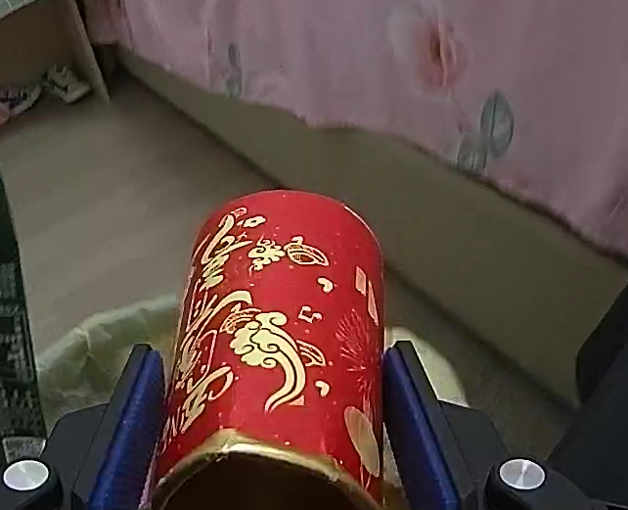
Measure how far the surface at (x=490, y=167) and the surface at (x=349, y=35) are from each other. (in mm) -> 245 mm
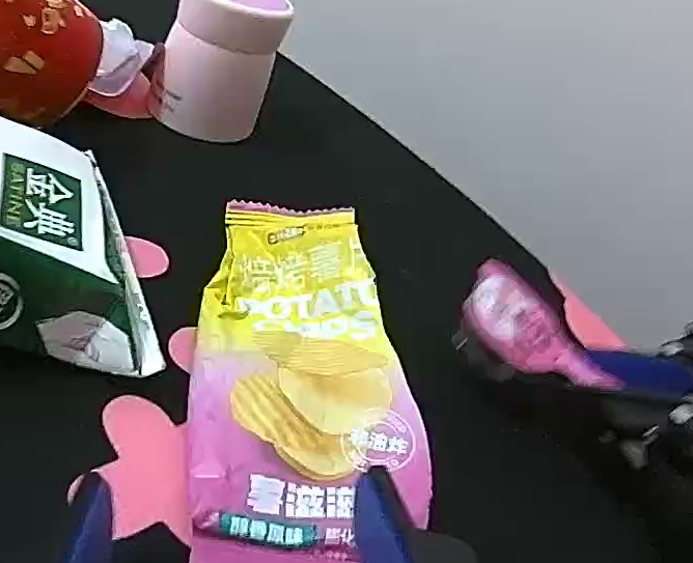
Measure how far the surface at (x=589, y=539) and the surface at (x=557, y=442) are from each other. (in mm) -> 41 mm
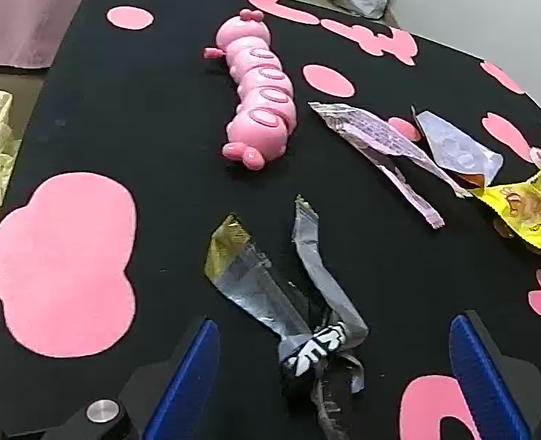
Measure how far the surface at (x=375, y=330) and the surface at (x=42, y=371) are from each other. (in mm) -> 135 mm
